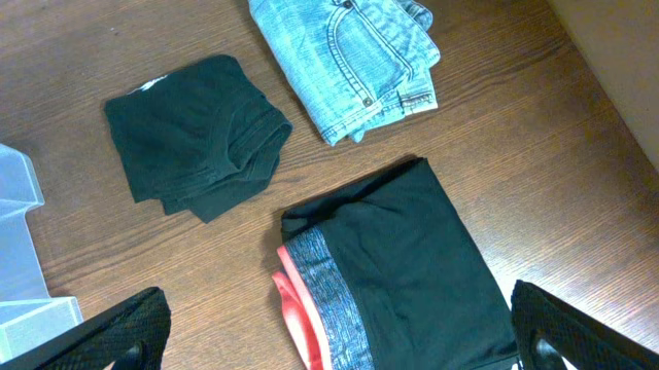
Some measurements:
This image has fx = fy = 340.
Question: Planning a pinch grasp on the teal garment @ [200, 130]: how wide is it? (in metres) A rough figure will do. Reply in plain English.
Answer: The real width of the teal garment @ [200, 130] is roughly 0.16 metres.

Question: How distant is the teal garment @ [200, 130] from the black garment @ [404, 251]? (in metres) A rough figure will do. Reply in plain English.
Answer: The distance of the black garment @ [404, 251] from the teal garment @ [200, 130] is about 0.24 metres.

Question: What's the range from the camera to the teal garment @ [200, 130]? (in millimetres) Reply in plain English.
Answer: The distance from the camera to the teal garment @ [200, 130] is 337 millimetres.

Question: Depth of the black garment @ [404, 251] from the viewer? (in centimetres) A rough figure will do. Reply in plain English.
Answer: In this image, the depth of the black garment @ [404, 251] is roughly 34 centimetres.

